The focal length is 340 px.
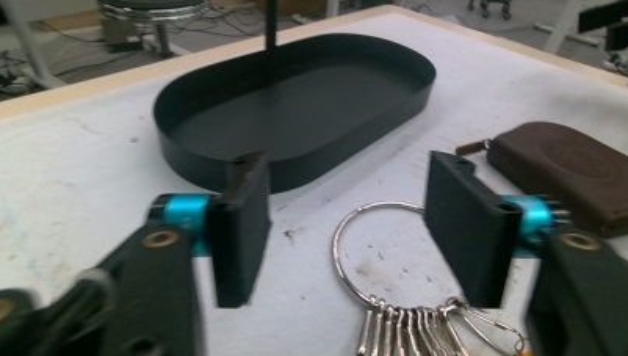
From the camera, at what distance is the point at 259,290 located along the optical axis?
0.185 m

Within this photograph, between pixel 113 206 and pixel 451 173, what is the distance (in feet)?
0.698

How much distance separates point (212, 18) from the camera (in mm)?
2343

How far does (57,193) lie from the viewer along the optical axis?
22.7cm

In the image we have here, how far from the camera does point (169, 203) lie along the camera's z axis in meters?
0.083

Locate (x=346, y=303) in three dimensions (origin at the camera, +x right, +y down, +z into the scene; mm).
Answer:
(18, 68, 184)

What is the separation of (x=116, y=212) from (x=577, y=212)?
0.307 meters

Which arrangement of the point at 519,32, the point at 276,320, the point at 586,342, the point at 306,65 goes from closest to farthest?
the point at 586,342, the point at 276,320, the point at 306,65, the point at 519,32

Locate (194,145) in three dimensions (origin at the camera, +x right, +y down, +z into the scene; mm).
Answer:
(-96, -27, 275)

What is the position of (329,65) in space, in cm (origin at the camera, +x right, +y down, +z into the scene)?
(1.9, -13.7, 41.2)

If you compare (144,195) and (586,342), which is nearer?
(586,342)

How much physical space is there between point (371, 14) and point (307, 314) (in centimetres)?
57.1

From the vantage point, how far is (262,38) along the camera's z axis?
49.9cm

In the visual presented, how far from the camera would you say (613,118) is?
1.214ft

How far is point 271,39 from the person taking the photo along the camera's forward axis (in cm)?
33.5

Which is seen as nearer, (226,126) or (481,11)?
(226,126)

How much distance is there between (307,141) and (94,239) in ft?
0.547

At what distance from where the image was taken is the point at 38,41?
1.822 metres

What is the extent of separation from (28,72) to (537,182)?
1.908m

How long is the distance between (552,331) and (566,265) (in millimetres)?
15

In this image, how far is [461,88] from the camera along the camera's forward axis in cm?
39.3

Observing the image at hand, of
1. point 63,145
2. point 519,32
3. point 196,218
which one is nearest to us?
point 196,218

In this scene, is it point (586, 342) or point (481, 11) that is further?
point (481, 11)
